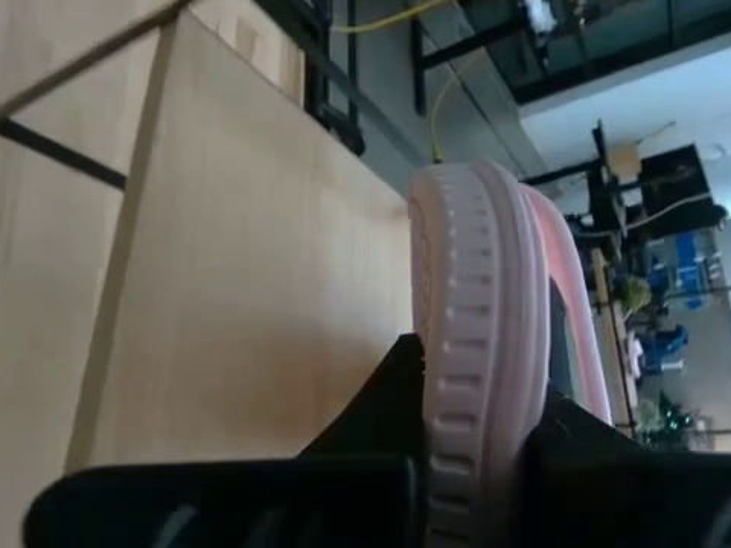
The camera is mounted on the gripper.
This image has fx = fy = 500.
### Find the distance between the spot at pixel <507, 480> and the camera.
approximately 6.4 centimetres

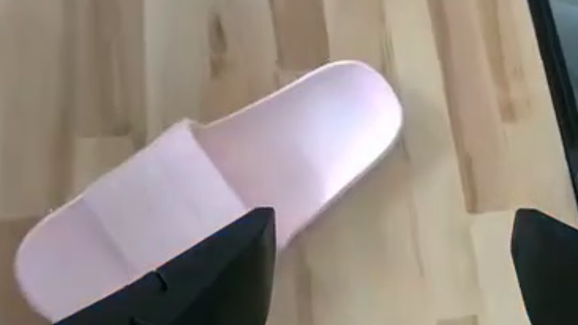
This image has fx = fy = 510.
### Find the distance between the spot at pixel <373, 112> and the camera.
approximately 34.6 centimetres

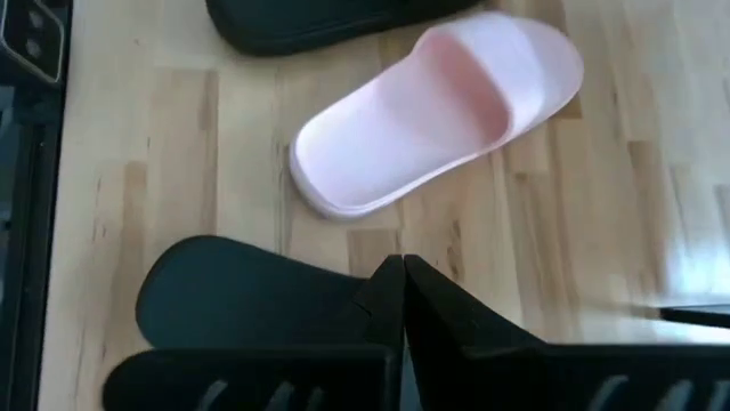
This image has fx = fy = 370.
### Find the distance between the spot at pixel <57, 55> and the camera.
approximately 21.9 centimetres

